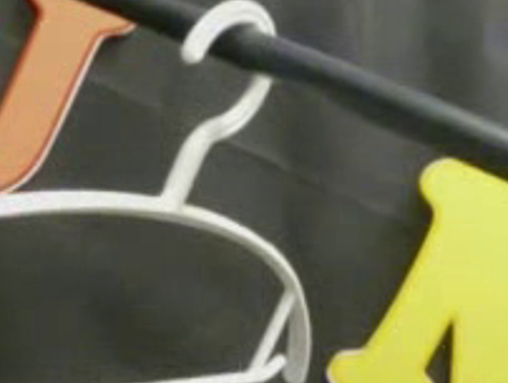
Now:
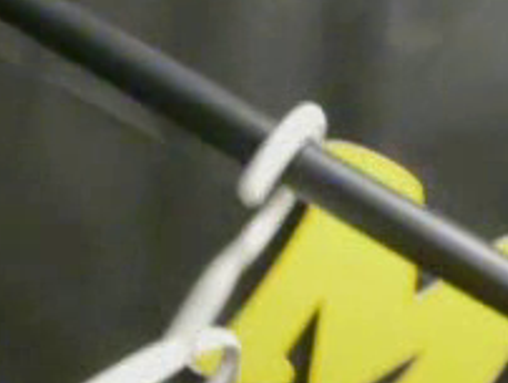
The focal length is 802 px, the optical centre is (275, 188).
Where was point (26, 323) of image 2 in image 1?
[182, 344]
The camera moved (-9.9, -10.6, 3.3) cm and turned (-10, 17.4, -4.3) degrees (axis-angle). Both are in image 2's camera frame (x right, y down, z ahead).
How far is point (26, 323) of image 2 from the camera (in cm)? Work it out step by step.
In image 1: (182, 344)
Lens distortion: too large to triangulate
Depth ≈ 65.6 cm
